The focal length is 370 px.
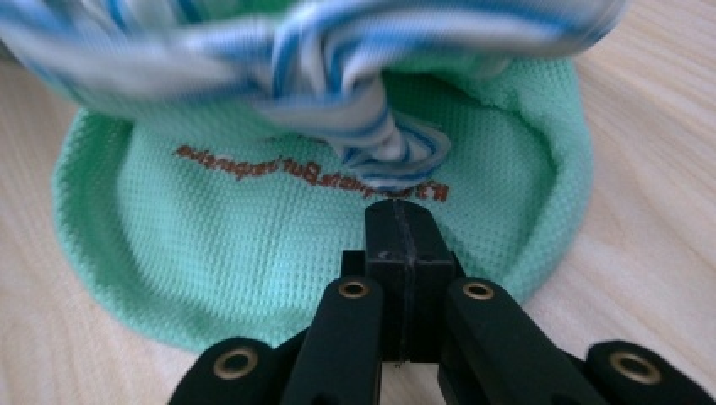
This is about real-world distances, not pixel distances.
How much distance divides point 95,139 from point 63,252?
0.140 ft

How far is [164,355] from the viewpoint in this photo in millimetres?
108

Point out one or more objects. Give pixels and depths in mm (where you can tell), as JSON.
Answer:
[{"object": "mint-green mesh pouch", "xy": [255, 237]}, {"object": "striped cloth", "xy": [372, 142], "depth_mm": 73}]

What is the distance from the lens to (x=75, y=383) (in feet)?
0.354

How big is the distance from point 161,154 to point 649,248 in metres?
0.156

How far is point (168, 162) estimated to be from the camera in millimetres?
123

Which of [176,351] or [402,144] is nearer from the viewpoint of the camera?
[402,144]

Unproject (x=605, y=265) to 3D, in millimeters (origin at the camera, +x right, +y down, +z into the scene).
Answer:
(72, 19, 106)

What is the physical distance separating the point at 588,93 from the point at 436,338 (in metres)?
0.110

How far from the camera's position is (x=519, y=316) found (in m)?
0.060

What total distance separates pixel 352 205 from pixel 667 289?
0.091 m

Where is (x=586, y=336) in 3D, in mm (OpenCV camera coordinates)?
(62, 36, 99)

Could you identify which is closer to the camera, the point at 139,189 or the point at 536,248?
the point at 536,248

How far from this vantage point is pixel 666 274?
4.06 inches

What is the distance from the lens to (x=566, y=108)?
0.343ft

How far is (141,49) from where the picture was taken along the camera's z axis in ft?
0.203

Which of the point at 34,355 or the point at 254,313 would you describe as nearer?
the point at 254,313

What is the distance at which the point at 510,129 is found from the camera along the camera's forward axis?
107 millimetres
